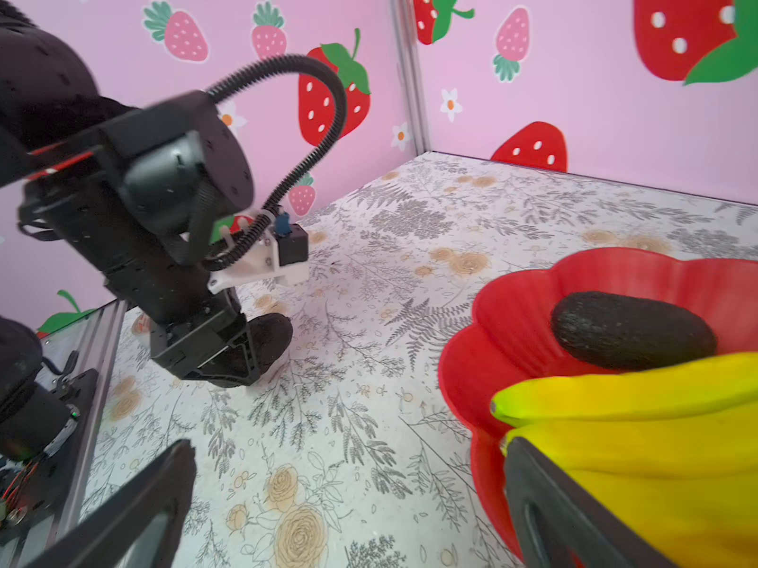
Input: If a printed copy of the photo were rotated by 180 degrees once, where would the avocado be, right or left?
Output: left
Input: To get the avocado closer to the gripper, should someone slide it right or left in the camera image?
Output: left
